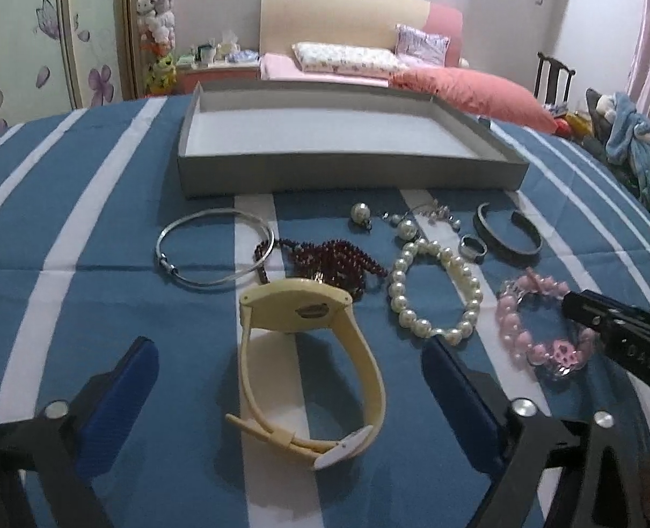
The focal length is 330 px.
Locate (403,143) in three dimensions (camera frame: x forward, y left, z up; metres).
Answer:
(0.340, -0.089, 0.132)

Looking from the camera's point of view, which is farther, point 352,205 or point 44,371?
point 352,205

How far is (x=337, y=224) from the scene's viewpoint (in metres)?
0.225

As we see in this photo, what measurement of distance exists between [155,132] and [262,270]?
0.787 feet

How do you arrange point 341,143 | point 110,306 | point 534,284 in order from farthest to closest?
point 341,143 → point 534,284 → point 110,306

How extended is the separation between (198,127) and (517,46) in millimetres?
3129

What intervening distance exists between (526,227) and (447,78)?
3.957 feet

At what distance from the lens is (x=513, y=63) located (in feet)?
7.205

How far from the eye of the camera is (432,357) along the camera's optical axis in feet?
0.341

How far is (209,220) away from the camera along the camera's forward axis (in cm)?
21.0

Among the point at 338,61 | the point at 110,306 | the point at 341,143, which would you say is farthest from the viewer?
the point at 338,61

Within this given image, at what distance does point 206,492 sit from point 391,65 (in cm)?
205.0

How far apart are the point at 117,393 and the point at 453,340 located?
6.07 inches

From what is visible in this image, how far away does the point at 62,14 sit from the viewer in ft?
2.410

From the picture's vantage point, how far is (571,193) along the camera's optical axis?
0.347 m

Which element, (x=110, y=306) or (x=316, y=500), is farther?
(x=110, y=306)

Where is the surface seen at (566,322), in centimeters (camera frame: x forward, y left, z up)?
(18.8, -17.5, -4.3)

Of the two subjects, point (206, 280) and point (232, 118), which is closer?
point (206, 280)

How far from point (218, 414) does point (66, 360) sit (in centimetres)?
8.5

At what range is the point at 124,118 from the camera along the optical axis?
0.329 meters

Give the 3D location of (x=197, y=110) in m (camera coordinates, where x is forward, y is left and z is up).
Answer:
(0.325, 0.142, 0.174)

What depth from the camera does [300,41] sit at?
5.940 ft

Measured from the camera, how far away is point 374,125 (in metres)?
0.366
